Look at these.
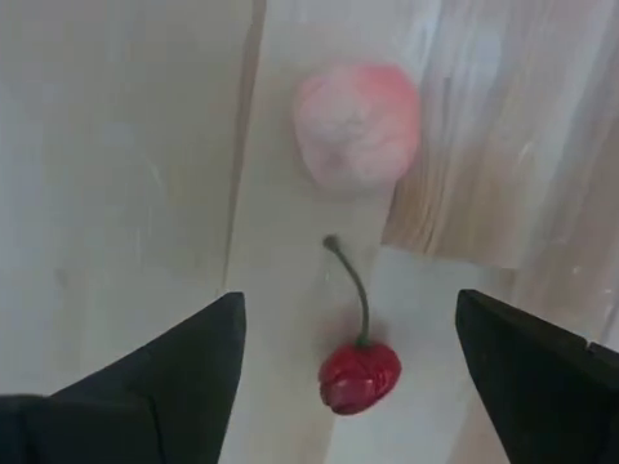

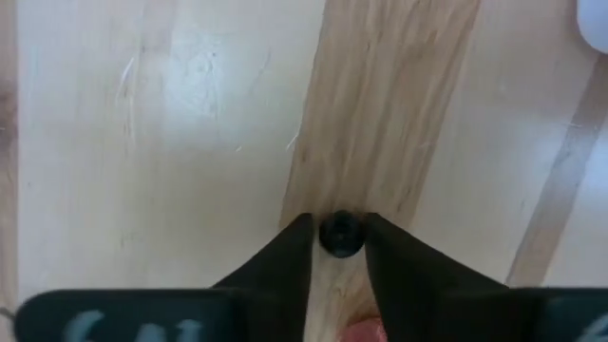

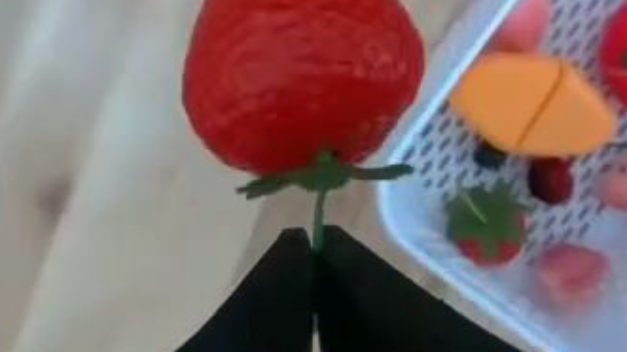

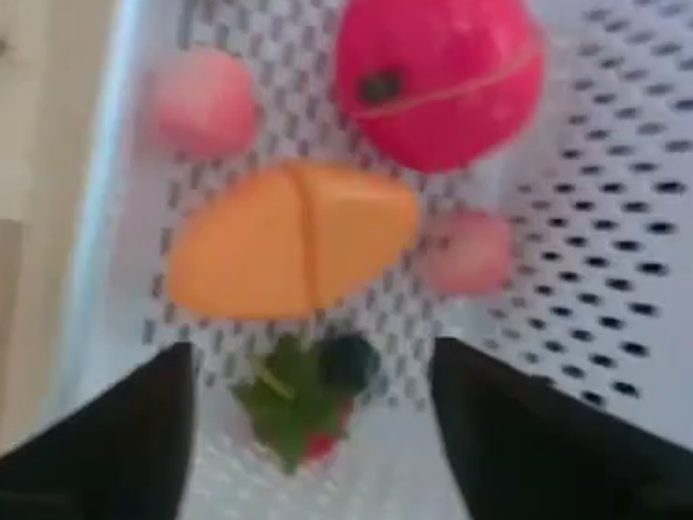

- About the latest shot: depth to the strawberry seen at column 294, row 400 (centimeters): 18.7
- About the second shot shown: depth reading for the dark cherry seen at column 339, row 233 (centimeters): 9.8
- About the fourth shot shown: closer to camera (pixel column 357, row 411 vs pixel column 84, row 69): pixel column 84, row 69
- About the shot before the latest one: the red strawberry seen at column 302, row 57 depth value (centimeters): 8.8
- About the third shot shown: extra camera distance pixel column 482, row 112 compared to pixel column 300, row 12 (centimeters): 18.6
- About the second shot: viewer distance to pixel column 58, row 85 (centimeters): 9.1
